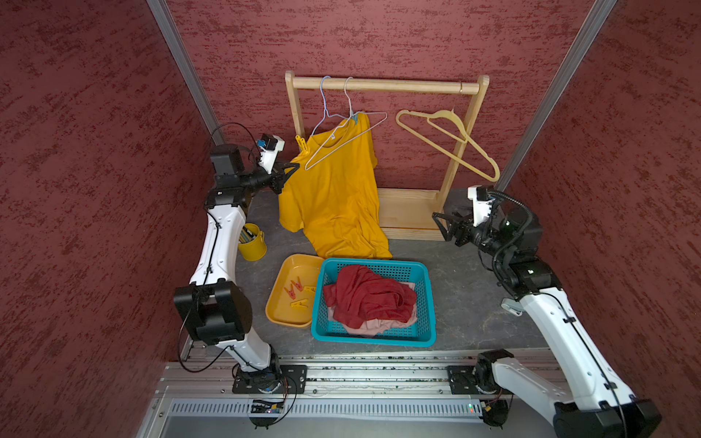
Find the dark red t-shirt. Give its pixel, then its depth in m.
(359, 297), 0.765 m
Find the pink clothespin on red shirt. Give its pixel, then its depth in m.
(299, 285), 0.924 m
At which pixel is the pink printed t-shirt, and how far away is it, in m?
(374, 327), 0.803 m
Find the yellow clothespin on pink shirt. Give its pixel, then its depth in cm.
(298, 303), 88.5 cm
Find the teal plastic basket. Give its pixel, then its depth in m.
(418, 333), 0.825 m
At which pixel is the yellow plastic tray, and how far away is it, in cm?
(290, 303), 88.1 cm
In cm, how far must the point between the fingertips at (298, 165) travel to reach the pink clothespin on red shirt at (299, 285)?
42.2
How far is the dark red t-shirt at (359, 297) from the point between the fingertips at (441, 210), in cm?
33.9
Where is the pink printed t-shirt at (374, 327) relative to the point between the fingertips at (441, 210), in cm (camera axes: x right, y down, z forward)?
-17.0, 35.3, 10.6
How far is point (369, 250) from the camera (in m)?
1.011
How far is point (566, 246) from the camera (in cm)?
85.9
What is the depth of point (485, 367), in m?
0.667
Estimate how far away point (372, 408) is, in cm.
71.7
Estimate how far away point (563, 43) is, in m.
0.797
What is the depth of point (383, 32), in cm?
76.1
